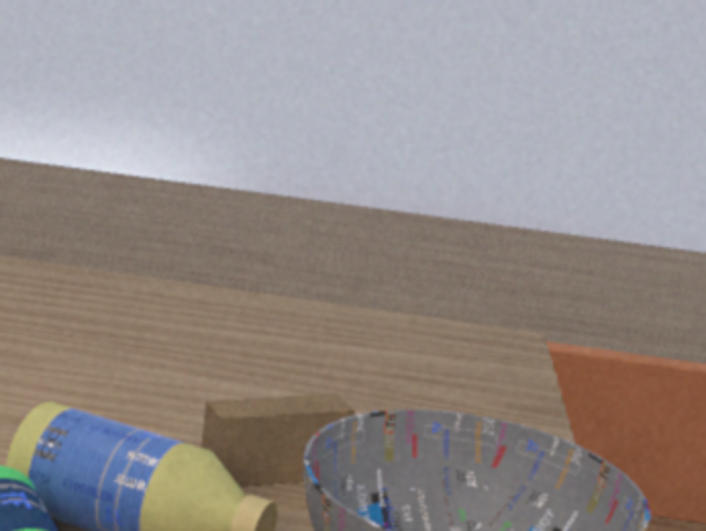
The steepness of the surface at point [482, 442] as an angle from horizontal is 79°.
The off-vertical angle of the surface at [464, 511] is 33°.
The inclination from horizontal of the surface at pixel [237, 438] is 90°.
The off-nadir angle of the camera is 74°.
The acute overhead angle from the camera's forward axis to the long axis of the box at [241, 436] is 61°.
